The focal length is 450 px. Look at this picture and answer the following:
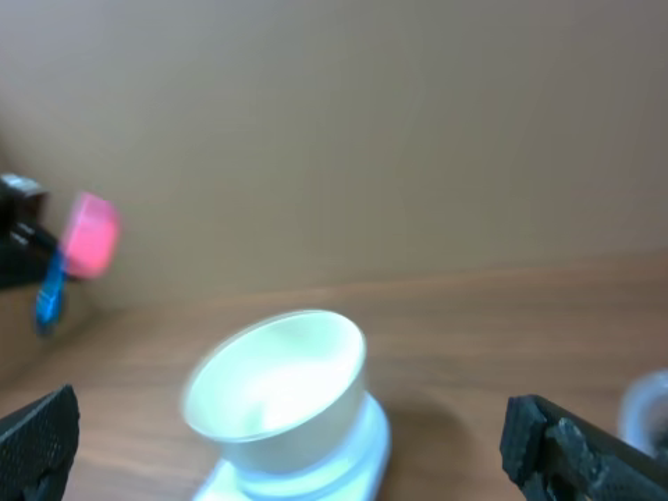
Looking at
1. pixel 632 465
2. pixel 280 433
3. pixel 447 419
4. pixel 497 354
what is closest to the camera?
pixel 632 465

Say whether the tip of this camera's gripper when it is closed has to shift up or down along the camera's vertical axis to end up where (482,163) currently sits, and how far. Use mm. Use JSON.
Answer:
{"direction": "up", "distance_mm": 143}

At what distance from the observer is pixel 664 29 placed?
1.499ft

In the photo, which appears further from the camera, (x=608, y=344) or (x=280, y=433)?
(x=608, y=344)

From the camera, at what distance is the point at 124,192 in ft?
2.697

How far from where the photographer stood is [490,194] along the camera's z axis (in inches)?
23.14

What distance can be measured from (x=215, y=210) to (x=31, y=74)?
42.7 centimetres

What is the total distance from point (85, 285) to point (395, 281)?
74.7 cm

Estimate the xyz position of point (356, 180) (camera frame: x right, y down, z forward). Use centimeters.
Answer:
(3.1, -9.9, 64.3)

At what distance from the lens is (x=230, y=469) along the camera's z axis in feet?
1.339

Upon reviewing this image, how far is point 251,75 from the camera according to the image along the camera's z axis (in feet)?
2.054

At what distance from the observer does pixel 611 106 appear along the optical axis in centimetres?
50.0

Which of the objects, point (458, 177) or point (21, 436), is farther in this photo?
point (458, 177)

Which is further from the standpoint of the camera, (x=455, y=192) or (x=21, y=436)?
(x=455, y=192)

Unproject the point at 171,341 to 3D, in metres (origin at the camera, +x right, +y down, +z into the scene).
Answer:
(-0.277, 0.156, 0.752)

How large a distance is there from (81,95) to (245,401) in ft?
2.064

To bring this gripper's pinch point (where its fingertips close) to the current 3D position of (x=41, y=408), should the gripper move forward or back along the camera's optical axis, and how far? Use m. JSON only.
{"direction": "back", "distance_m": 0.017}

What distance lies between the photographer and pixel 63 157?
2.753ft

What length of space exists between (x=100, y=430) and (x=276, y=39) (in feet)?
1.869

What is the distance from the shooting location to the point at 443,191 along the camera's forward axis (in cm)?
60.8

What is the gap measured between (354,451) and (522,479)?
300 mm

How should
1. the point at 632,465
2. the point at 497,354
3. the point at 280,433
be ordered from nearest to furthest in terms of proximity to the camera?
1. the point at 632,465
2. the point at 280,433
3. the point at 497,354

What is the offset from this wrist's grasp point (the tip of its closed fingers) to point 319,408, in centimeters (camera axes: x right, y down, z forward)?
(-0.3, 8.0, 23.3)

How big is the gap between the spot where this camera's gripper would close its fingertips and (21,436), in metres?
0.050

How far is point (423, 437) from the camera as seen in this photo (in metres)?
0.408

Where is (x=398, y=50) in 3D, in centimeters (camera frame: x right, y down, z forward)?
(7.7, -23.9, 54.5)

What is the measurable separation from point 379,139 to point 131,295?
0.663 m
